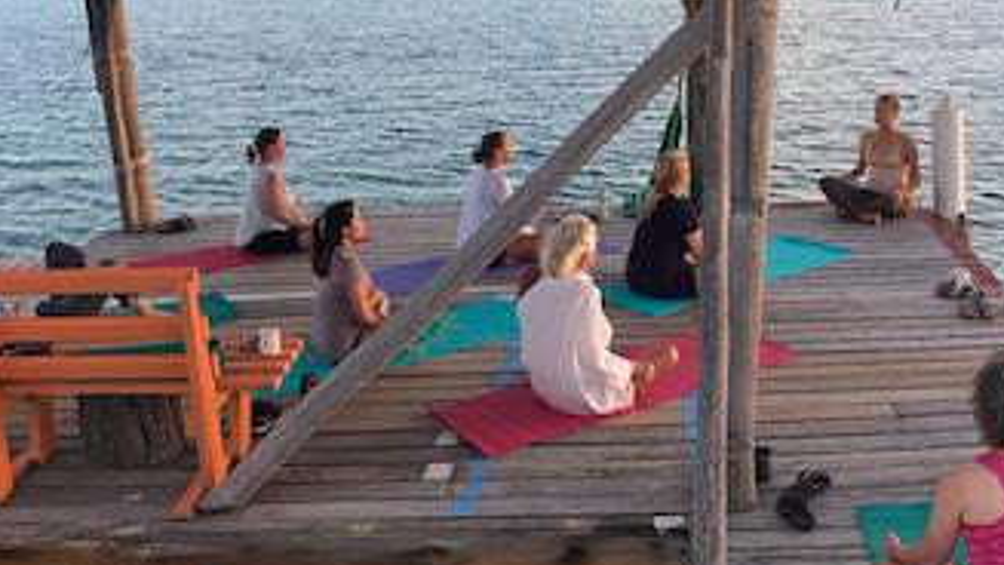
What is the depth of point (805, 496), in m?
4.840
